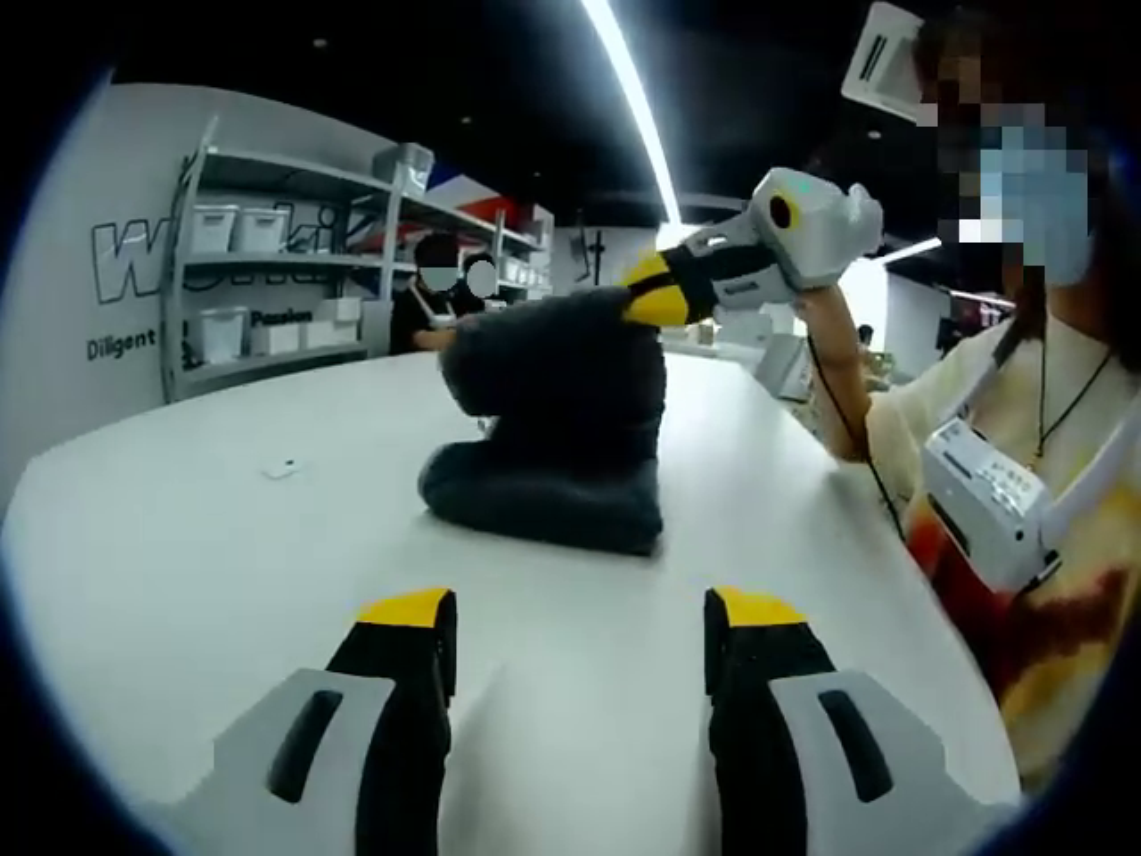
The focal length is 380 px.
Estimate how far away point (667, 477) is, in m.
0.370
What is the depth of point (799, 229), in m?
0.184
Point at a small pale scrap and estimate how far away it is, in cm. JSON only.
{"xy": [282, 469], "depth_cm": 29.2}
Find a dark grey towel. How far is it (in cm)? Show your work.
Location: (544, 491)
Edge pixels: (539, 540), (545, 298)
Apparent span = √((545 − 539)² + (540 − 298)²) = 242 px
Actual span ≈ 16.7 cm
Depth = focal length × actual span ÷ apparent span = 380 × 16.7 ÷ 242 = 26.2 cm
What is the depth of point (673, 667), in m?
0.146
